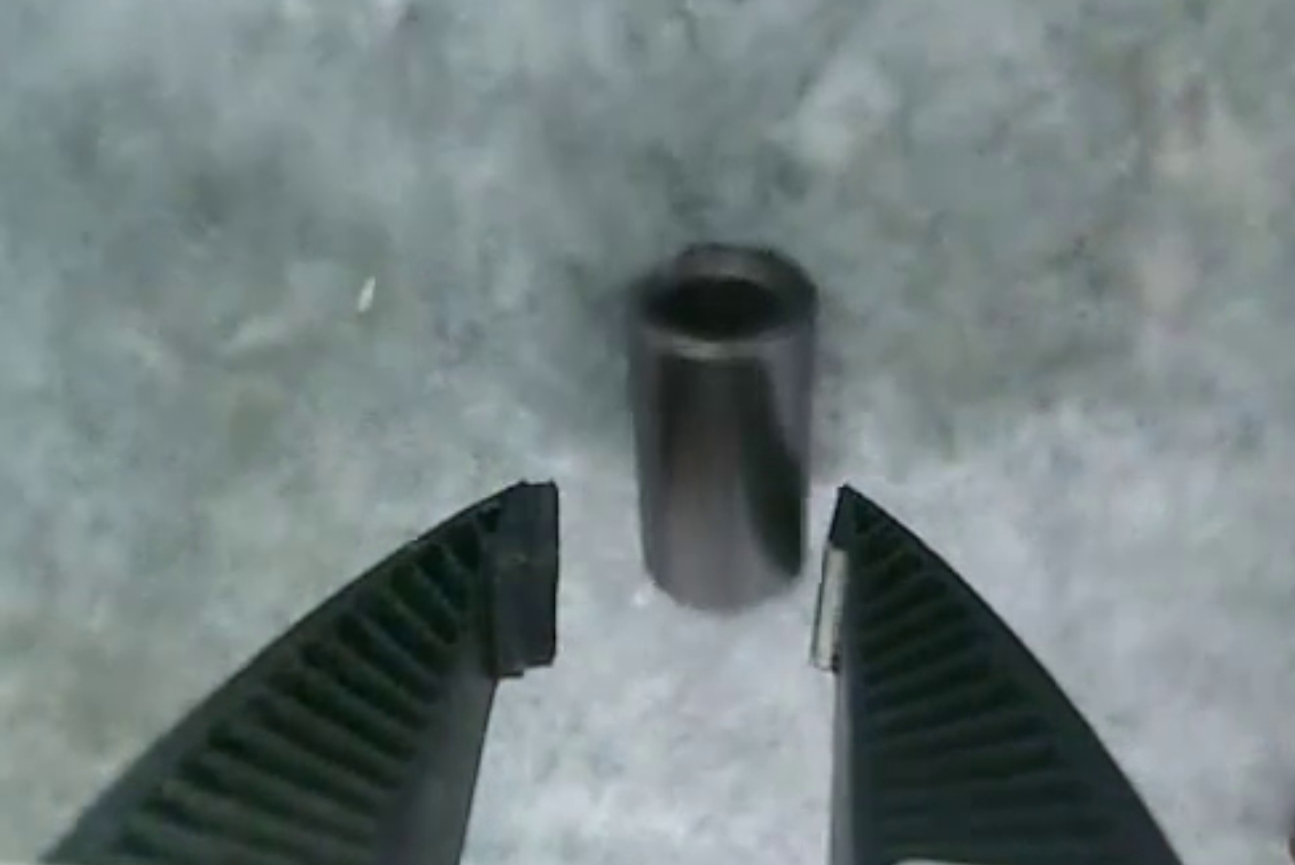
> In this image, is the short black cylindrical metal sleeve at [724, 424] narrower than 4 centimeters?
Yep.
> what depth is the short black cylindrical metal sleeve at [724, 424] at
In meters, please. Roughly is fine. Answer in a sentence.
The camera sees the short black cylindrical metal sleeve at [724, 424] at a depth of 0.11 meters.
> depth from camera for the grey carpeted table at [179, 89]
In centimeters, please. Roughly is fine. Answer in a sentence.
The grey carpeted table at [179, 89] lies at roughly 11 centimeters from the camera.
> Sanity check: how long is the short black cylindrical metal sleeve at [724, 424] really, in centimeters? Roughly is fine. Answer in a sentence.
Along its longest axis, the short black cylindrical metal sleeve at [724, 424] measures 4 centimeters.
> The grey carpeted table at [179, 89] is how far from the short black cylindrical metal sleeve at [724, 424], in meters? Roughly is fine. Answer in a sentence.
The short black cylindrical metal sleeve at [724, 424] and the grey carpeted table at [179, 89] are 0.06 meters apart.
